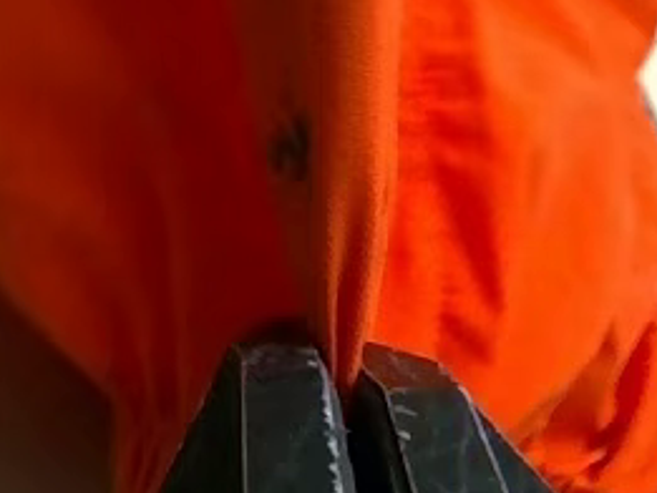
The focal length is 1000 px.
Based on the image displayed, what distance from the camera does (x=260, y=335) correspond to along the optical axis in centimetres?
8.0

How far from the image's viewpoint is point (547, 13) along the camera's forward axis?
7.73 inches

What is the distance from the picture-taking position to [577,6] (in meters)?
0.207

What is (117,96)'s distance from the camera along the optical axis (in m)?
0.109

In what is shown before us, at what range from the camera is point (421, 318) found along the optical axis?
12.9cm

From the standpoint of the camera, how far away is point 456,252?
0.449 ft

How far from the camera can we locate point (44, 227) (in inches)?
4.22

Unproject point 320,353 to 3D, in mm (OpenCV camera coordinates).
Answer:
(-1, 8, 79)

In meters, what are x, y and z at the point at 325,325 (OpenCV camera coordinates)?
(0.000, 0.006, 0.080)

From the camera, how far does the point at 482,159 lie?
0.475 feet

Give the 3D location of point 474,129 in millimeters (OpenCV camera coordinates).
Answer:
(21, -17, 149)

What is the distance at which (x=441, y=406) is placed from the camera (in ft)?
0.243
